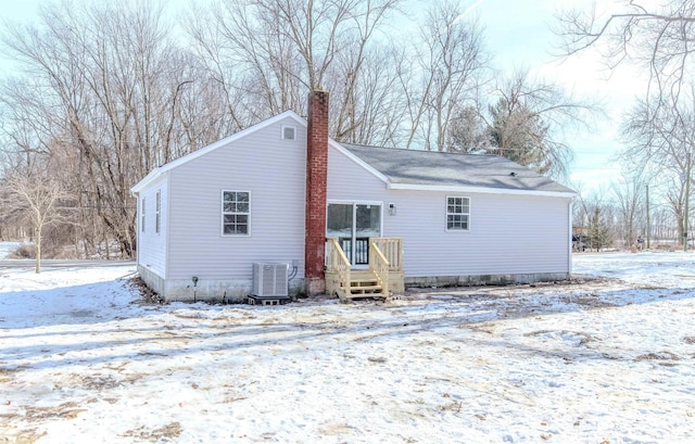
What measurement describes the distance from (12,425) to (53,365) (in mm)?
1912

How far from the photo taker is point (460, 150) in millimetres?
31953

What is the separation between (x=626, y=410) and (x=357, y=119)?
2769cm

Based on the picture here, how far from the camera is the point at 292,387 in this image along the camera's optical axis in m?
5.01

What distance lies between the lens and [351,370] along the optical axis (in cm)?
562

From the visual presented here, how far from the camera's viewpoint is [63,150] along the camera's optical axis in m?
28.0

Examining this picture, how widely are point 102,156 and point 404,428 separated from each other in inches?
1140

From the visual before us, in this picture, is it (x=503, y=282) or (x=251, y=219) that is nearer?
(x=251, y=219)

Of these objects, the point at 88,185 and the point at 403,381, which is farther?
the point at 88,185

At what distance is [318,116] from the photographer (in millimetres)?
11656

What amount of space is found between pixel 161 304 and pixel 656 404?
873cm

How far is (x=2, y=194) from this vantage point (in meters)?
26.3

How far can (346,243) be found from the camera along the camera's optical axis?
12.6m

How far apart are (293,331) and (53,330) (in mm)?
3605

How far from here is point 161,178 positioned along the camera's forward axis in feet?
37.4

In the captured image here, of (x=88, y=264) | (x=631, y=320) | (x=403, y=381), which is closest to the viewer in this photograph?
(x=403, y=381)

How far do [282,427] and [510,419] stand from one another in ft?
6.03

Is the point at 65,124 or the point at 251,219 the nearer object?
the point at 251,219

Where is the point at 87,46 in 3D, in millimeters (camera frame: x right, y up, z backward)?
(-14279, 9659, -28047)

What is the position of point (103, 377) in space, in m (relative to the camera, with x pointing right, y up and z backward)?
(-2.50, -1.59, -5.24)

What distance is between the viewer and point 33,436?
365 centimetres

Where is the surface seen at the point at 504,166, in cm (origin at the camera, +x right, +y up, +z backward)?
(517, 182, -1683)

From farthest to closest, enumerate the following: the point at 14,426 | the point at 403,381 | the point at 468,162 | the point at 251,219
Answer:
the point at 468,162
the point at 251,219
the point at 403,381
the point at 14,426
